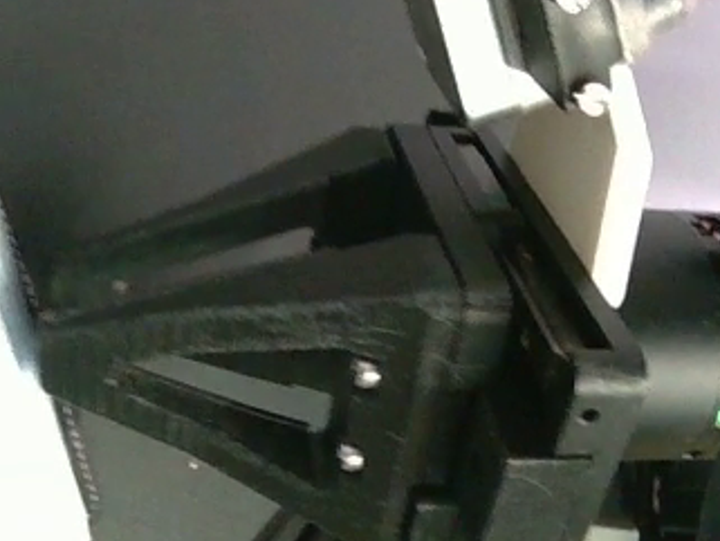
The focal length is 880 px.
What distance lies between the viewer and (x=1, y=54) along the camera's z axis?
184mm

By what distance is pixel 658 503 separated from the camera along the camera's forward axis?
0.367 metres

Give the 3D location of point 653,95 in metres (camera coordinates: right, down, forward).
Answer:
(0.211, -0.127, 0.639)

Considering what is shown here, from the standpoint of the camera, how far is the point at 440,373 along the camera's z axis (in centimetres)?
15.5

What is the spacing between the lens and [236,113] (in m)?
0.260

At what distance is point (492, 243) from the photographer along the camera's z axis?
16.7 centimetres

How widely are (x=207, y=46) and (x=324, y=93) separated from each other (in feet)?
0.217

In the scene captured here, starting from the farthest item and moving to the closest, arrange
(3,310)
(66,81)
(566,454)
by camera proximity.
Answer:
1. (66,81)
2. (3,310)
3. (566,454)

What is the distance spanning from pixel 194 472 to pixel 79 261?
83 mm

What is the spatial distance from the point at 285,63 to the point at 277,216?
109mm

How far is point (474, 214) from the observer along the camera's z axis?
17.4 cm

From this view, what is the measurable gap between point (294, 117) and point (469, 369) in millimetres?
155

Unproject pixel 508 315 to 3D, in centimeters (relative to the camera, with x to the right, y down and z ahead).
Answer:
(2.5, 0.7, 15.2)

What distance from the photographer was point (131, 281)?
0.628 feet

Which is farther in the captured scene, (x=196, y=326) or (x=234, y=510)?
(x=234, y=510)

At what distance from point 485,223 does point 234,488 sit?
0.129 meters

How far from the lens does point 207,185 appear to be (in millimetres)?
248

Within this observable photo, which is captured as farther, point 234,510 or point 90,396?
point 234,510

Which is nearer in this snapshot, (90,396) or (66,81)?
(90,396)

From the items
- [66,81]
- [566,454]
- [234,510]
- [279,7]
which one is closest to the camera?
[566,454]

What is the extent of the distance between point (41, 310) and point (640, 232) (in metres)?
0.132

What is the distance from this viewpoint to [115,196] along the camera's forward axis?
216 millimetres

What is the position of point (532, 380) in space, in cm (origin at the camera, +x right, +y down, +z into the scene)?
(2.9, 1.8, 15.3)
